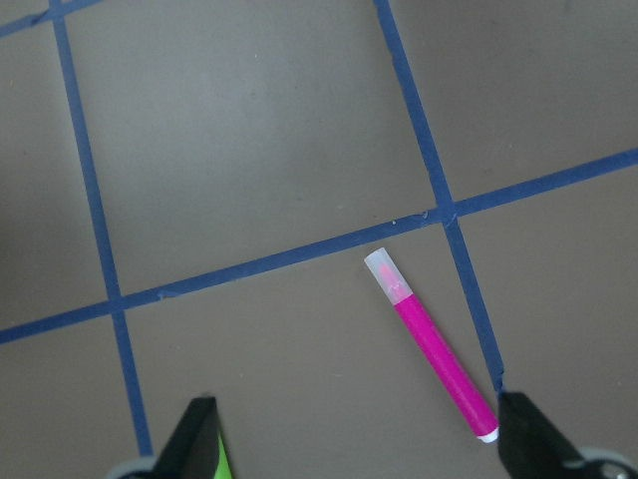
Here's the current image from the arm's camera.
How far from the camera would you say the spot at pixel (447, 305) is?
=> Approximately 29.7 centimetres
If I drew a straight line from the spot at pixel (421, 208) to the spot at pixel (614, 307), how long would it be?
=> Approximately 13.1 centimetres
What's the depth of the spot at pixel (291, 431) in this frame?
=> Approximately 30.4 centimetres
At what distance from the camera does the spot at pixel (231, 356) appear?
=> Approximately 31.5 centimetres
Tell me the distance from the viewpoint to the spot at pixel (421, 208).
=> Approximately 30.6 centimetres
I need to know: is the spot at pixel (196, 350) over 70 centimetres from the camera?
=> No
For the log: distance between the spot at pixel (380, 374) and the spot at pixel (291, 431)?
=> Approximately 7.0 centimetres
